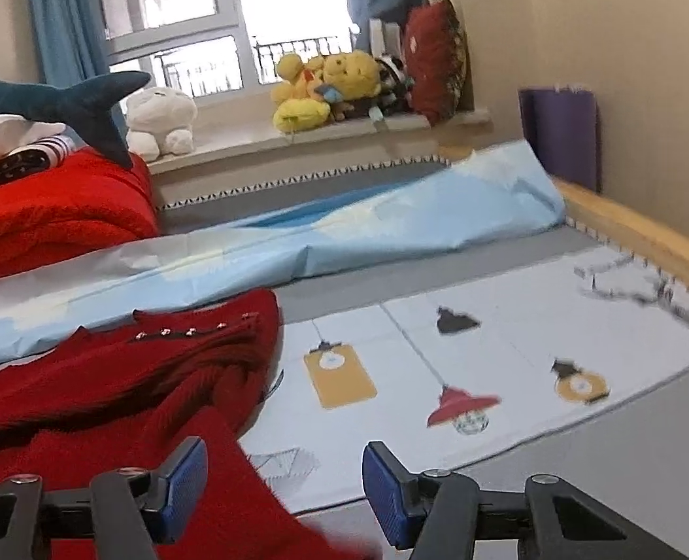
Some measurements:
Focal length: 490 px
1. Does the wooden bed rail @ (683, 263) lie farther from the camera than the red blanket @ (42, 224)? Return JSON.
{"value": false}
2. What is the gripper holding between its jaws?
Nothing
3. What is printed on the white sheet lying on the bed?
It has drawings of hanging lamps and light bulbs in red, black and yellow-orange.
4. Taking the light blue sheet @ (291, 250) as the reference, how far behind it is the surface at (331, 20) in depth? (Unit: inches) Return JSON.
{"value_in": 49.2}
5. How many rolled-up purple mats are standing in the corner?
There is one purple mat in the corner.
